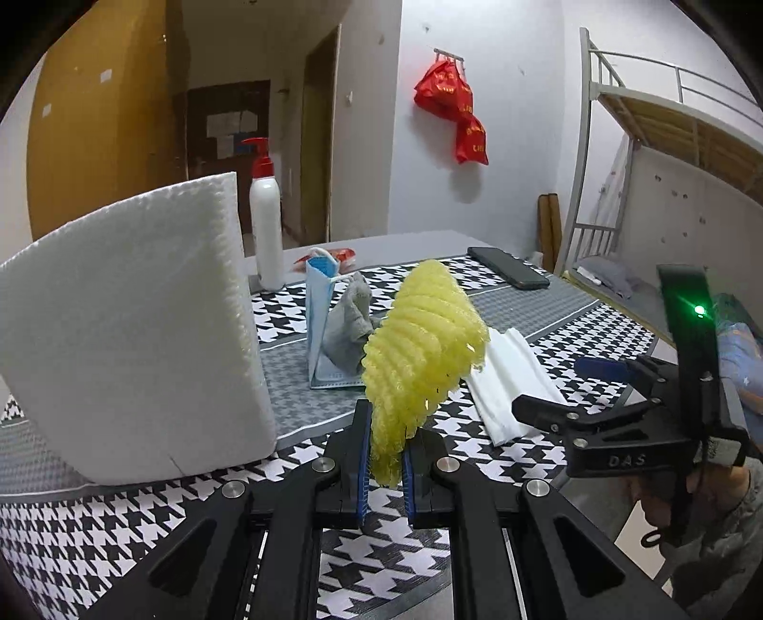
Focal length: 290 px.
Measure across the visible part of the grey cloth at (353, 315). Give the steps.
Real span: about 7.4 cm
Endpoints: (337, 368), (365, 280)
Span in the image = sqrt((365 - 337)^2 + (368 - 280)^2) = 92 px
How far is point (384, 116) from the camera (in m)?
1.18
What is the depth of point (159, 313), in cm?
9.3
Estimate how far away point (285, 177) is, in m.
3.02
